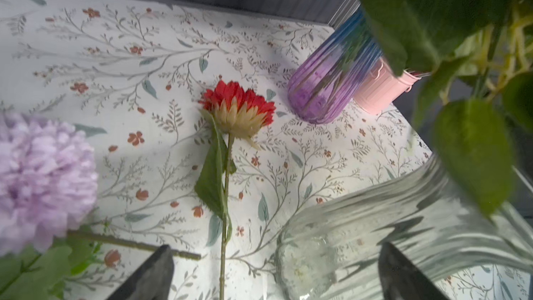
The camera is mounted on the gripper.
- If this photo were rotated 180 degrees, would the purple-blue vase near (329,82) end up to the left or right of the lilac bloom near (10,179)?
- Left.
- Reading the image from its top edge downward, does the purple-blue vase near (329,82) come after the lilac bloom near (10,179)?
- No.
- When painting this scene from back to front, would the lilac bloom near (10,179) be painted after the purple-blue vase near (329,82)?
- Yes.
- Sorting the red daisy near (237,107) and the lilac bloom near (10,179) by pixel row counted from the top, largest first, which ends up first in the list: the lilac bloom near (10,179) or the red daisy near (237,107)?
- The lilac bloom.
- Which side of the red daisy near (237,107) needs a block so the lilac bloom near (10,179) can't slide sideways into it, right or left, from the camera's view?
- Left.
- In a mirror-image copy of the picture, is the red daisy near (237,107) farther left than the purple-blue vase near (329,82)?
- No.
